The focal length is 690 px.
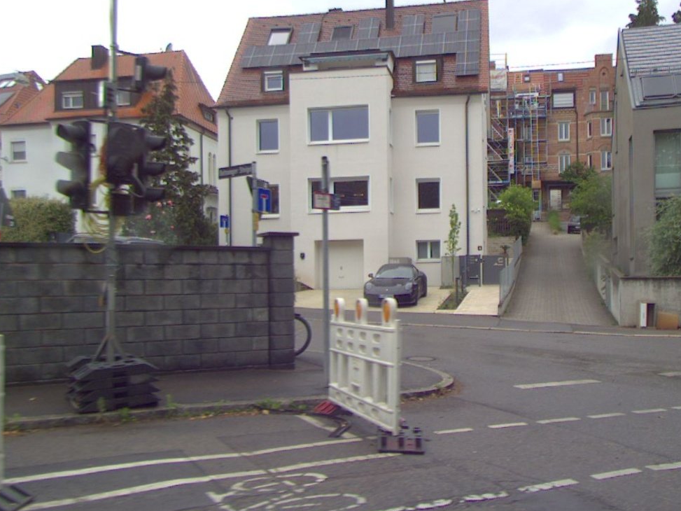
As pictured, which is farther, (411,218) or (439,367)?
(411,218)

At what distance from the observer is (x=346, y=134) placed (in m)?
31.3

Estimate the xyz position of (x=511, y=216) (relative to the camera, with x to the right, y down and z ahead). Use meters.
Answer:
(10.71, -2.34, 42.52)

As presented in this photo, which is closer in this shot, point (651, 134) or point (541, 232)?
point (651, 134)

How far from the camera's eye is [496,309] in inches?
851

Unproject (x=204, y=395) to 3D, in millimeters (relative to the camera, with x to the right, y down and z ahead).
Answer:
(-1523, 1515, 7804)

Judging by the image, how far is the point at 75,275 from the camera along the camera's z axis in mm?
9056

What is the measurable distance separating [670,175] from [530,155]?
119ft

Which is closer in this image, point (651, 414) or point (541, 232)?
point (651, 414)

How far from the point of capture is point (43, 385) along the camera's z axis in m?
8.54

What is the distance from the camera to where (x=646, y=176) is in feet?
89.9

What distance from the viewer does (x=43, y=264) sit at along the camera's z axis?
352 inches

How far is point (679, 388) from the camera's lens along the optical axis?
9.20 meters

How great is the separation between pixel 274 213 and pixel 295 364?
72.9 ft

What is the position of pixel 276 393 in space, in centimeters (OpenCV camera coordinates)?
(-74, 157, 813)

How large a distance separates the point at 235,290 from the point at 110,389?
2940 mm

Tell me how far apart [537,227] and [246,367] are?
46.4 m

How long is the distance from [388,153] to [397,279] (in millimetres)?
9948

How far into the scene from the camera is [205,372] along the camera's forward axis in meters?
9.46

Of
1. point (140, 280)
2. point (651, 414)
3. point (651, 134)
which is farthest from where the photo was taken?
point (651, 134)

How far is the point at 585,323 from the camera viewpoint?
18.4m

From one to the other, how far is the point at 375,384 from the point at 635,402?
366 centimetres

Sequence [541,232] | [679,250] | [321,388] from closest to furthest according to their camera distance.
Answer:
[321,388] → [679,250] → [541,232]
